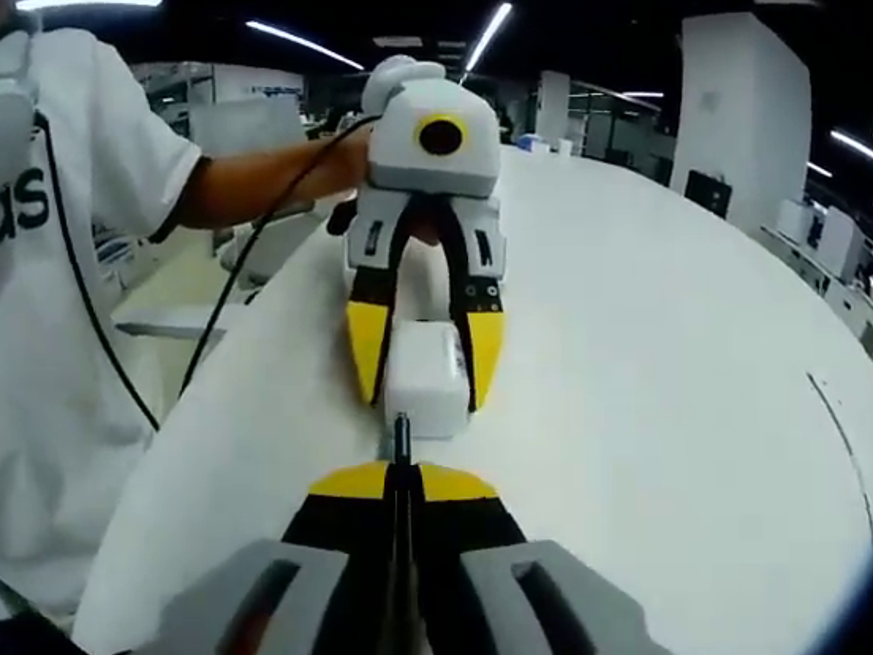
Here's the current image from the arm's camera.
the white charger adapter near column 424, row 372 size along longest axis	5.8 cm
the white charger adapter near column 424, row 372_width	3.6 cm
